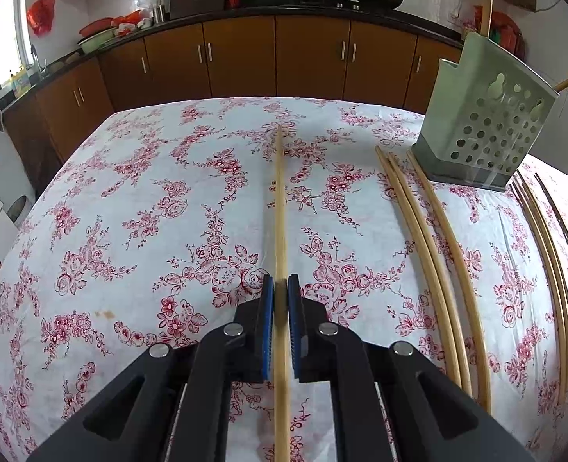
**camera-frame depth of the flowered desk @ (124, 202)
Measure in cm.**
I'd estimate 16.3 centimeters.

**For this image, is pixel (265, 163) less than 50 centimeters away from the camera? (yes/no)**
yes

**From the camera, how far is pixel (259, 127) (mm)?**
About 224 millimeters from the camera.

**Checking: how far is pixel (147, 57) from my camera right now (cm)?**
Estimated at 92.9 centimeters.

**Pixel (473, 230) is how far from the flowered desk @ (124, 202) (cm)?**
About 28.4 centimeters apart.

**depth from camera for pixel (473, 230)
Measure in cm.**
That's 15.2 centimeters.

